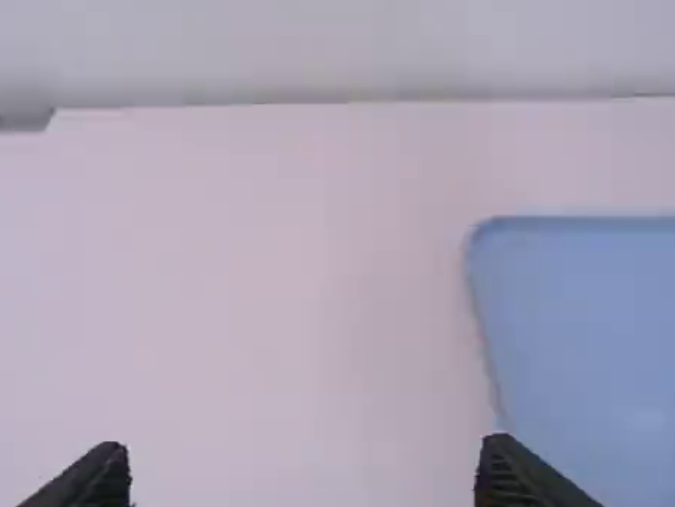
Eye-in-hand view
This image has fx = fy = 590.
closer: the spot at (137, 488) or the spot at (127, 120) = the spot at (137, 488)
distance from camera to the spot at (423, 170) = 47.0cm
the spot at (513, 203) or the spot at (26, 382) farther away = the spot at (513, 203)
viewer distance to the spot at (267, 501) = 29.4cm
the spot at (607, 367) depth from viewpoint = 35.3cm
